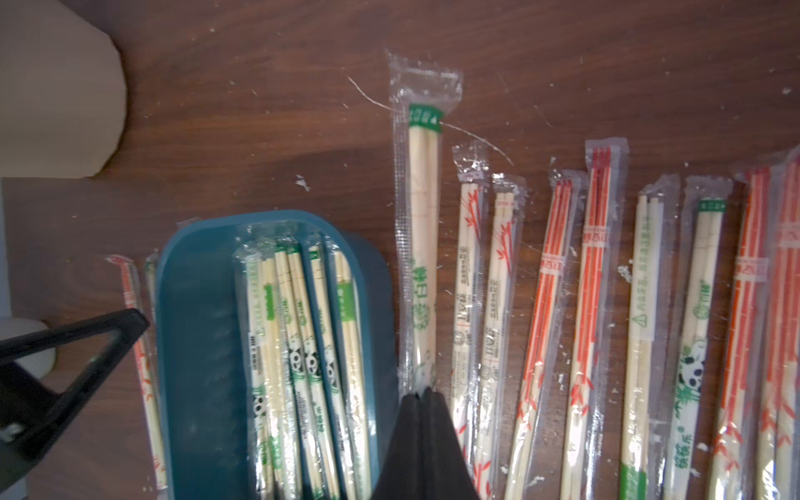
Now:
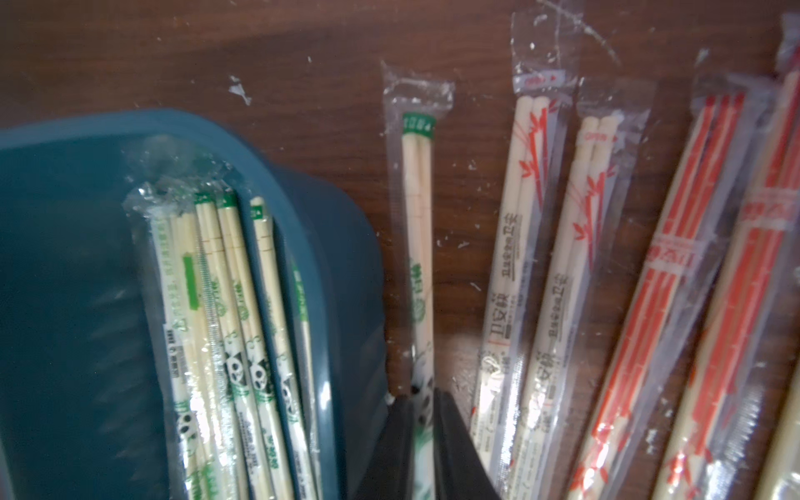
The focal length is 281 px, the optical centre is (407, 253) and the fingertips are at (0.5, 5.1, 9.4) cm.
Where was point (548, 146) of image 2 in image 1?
[479, 209]
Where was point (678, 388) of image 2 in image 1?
[571, 345]
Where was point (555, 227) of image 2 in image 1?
[488, 253]
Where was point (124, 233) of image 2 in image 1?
[230, 273]
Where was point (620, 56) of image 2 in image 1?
[513, 161]
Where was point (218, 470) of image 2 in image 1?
[280, 438]
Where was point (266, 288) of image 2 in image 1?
[318, 302]
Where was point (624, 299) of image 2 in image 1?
[533, 292]
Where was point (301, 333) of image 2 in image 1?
[341, 330]
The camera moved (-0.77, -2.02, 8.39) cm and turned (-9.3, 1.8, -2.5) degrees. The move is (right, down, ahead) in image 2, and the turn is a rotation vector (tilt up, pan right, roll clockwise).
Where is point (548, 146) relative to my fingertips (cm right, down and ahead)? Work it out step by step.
Same point in image 1: (479, 209)
Lens distortion: small
Corrected for the turn = (479, 209) rotated by (9.3, -1.8, 2.5) degrees = (475, 164)
Shift in x = 475 − 548 = -73 px
Pixels from centre = 475 − 407 = 68 px
Depth = (focal length × move right − pixels from centre × move ahead) ÷ shift = (281 × (-0.77) − 68 × 8.39) ÷ (-73) = (-216.37 − 570.52) ÷ (-73) = -786.89 ÷ (-73) = 10.8 cm
Right of the camera ≈ 5.4 cm
Down from the camera ≈ -3.8 cm
From the fingertips = (right, down, depth) − fingertips = (5.4, -3.8, 10.8) − (0.5, 5.1, 9.4) = (4.9, -8.9, 1.4) cm
Is that point where the fingertips would close? no
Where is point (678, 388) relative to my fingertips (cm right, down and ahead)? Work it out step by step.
Same point in image 1: (571, 345)
Lens distortion: small
Corrected for the turn = (571, 345) rotated by (9.3, -1.8, 2.5) degrees = (550, 302)
Shift in x = 550 − 678 = -128 px
Pixels from centre = 550 − 407 = 143 px
Depth = (focal length × move right − pixels from centre × move ahead) ÷ shift = (281 × (-0.77) − 143 × 8.39) ÷ (-128) = (-216.37 − 1199.77) ÷ (-128) = -1416.14 ÷ (-128) = 11.1 cm
Right of the camera ≈ 10.7 cm
Down from the camera ≈ 5.0 cm
From the fingertips = (right, down, depth) − fingertips = (10.7, 5.0, 11.1) − (0.5, 5.1, 9.4) = (10.2, -0.1, 1.7) cm
Is that point where the fingertips would close? no
